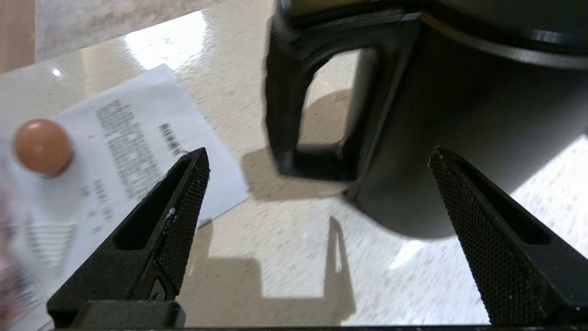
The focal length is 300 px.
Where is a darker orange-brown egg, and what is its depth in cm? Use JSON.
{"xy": [42, 147], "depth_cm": 27.0}
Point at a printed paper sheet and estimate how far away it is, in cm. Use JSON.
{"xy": [133, 142], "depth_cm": 31.4}
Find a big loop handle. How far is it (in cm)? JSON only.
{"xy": [294, 105], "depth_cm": 14.0}
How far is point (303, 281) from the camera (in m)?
0.239
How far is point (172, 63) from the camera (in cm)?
37.1
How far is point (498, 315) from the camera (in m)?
0.079
